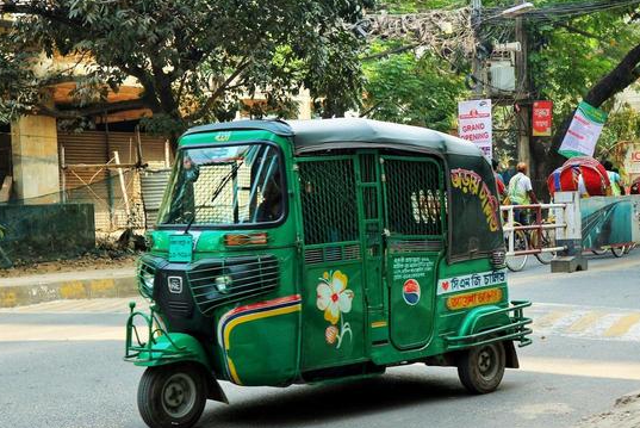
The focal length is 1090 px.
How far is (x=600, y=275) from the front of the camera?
683 inches

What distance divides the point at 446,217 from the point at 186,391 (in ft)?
8.29

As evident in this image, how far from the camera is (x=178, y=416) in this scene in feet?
24.5

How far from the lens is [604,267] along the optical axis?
19.0 m

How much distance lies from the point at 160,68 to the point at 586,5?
1096 centimetres

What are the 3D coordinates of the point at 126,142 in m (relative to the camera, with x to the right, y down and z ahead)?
(-5.40, -1.99, 30.76)

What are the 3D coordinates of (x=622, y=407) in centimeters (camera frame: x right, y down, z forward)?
(195, 124, 690)

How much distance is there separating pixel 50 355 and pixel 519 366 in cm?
476

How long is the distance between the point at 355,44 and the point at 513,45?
4778mm

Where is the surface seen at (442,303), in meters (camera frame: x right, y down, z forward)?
(0.97, 0.71, 8.57)

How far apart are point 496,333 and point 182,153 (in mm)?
2949

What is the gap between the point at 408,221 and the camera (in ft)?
27.5

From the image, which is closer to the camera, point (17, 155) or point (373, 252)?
point (373, 252)

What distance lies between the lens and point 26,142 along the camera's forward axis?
25802 mm

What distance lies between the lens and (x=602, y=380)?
8994mm

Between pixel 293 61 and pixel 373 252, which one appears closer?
pixel 373 252

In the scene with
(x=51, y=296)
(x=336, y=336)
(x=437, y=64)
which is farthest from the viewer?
(x=437, y=64)

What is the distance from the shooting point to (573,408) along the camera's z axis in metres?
7.98

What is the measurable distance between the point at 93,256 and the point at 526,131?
11856mm

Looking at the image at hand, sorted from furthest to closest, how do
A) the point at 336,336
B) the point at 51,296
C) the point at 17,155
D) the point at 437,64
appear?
the point at 437,64 > the point at 17,155 > the point at 51,296 > the point at 336,336

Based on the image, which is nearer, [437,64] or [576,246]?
[576,246]

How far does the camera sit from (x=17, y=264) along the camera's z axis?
21112mm

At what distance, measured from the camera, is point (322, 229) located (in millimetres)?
7835
